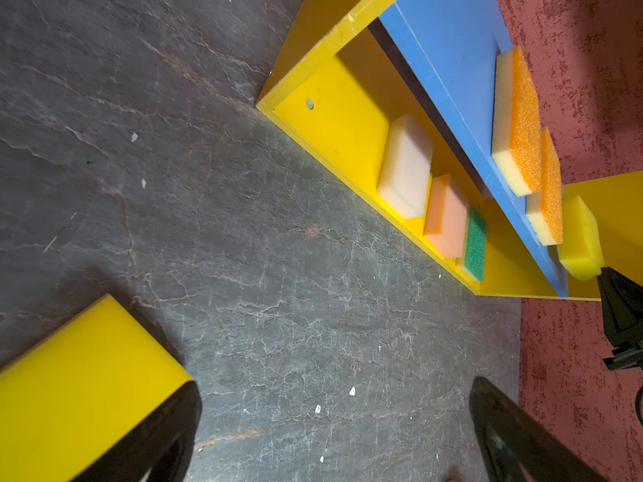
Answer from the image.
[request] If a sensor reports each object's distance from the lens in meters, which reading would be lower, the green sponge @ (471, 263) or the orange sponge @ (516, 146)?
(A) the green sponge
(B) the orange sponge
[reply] B
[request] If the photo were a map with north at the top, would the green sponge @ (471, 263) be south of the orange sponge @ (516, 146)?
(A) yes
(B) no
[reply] A
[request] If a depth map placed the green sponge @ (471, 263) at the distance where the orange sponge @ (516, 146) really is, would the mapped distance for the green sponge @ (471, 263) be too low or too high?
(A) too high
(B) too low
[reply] B
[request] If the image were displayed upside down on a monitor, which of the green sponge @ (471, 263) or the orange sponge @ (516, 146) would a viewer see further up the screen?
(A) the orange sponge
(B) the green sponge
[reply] B
